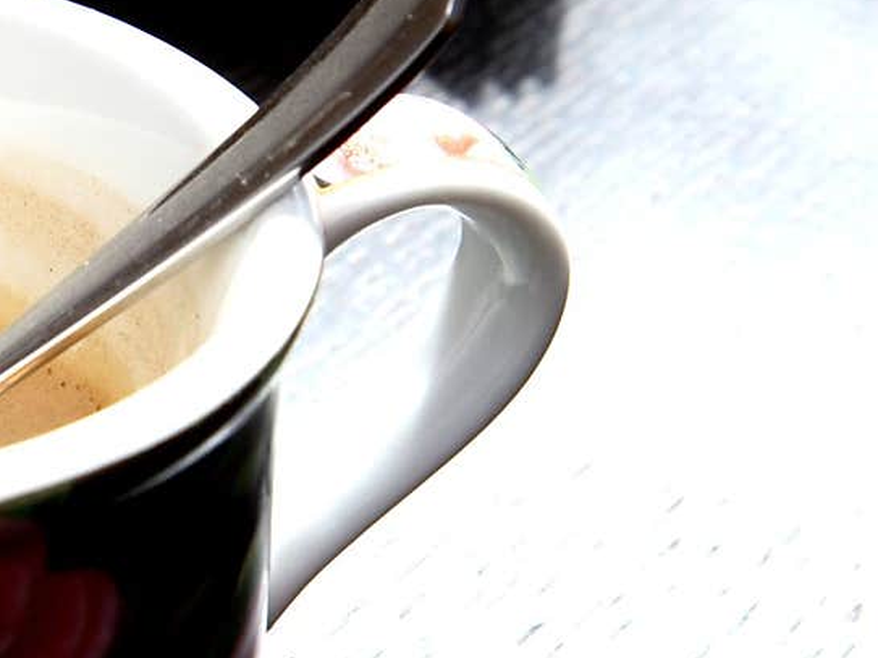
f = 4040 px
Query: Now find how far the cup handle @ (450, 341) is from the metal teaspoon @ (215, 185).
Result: 4.7cm
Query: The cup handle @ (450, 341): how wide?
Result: 2.5cm
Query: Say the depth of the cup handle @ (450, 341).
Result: 42.8cm
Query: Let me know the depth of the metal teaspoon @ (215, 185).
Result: 39.2cm
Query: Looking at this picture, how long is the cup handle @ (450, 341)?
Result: 5.5cm
